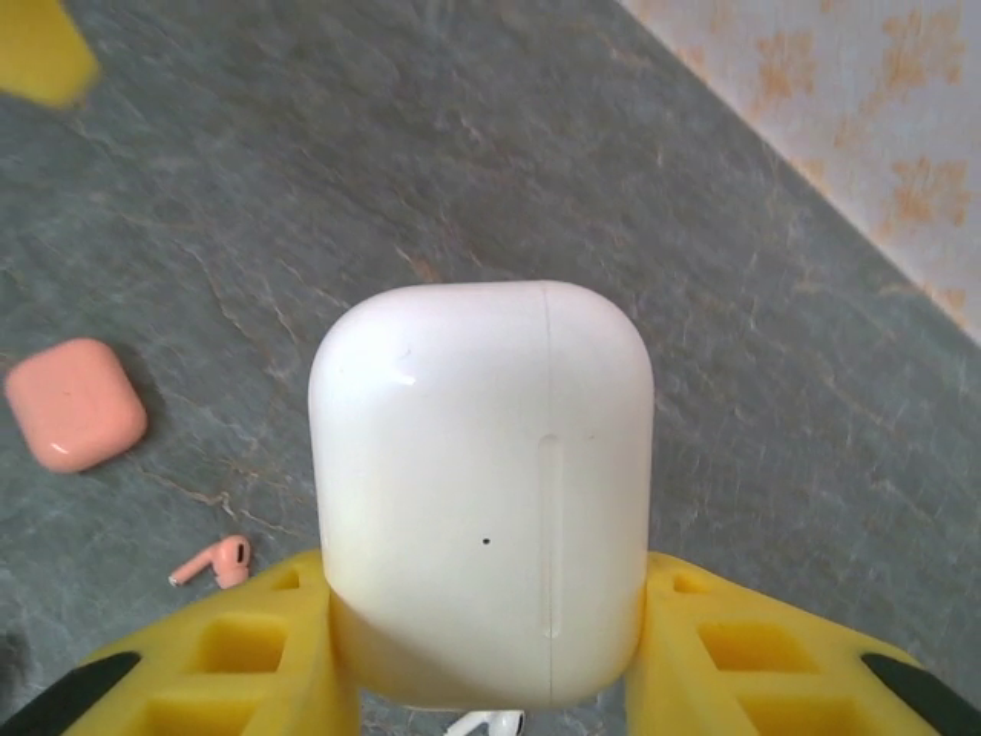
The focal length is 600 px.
Input: width of the white charging case @ column 482, row 413? Roughly is fine.
Output: 41 mm
Input: Would you say the pink earbud @ column 226, row 555 or the white charging case @ column 482, row 413 is farther from the camera?
Output: the pink earbud
